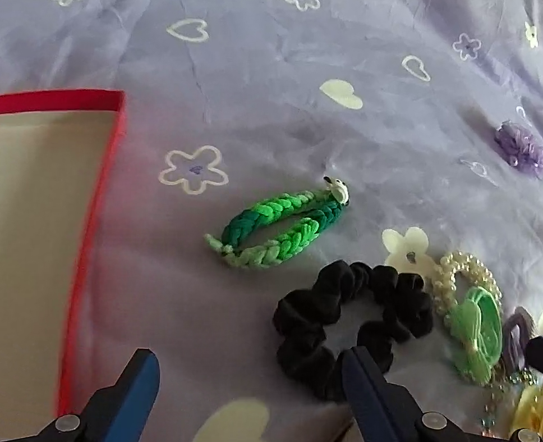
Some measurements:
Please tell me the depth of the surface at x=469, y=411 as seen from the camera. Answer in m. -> 0.15 m or so.
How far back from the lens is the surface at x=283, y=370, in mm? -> About 134 mm.
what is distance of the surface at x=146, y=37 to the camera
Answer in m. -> Maybe 0.25 m.
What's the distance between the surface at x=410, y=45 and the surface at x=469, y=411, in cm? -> Just about 39 cm.
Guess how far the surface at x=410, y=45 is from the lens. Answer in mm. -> Looks like 360 mm.
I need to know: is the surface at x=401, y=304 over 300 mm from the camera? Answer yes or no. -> No.
